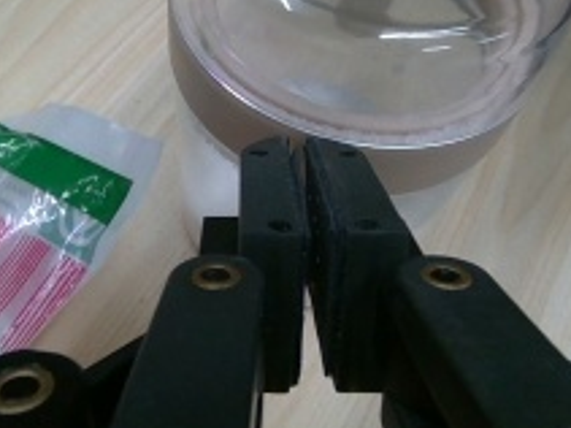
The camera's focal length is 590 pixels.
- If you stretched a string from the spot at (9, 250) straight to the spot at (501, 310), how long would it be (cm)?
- 11.1 cm
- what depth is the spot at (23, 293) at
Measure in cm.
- 13.2 cm
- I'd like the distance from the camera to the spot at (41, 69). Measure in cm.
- 21.4 cm
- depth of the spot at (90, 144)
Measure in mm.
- 139 mm
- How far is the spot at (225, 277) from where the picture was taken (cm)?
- 7.6 cm
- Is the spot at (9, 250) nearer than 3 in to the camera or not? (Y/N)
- N
